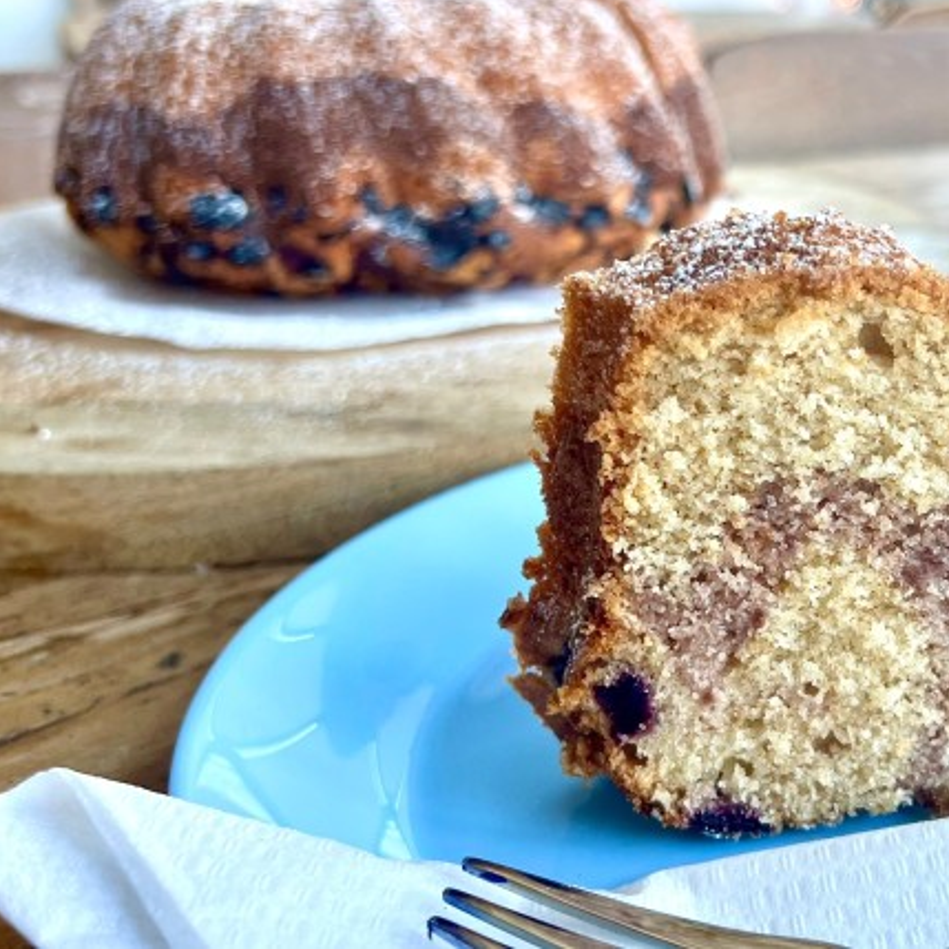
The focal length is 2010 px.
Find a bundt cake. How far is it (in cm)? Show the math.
Location: (388, 136)
Opposite edges: (63, 142), (713, 122)
Size in pixels = sqrt((713 - 63)**2 + (142 - 122)**2) = 650 px
Actual size ~ 23.5 cm
Depth = focal length * actual size / size in pixels = 2010 * 23.5 / 650 = 72.7 cm
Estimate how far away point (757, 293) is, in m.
0.489
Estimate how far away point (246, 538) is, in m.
0.597
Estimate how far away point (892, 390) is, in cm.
50.2
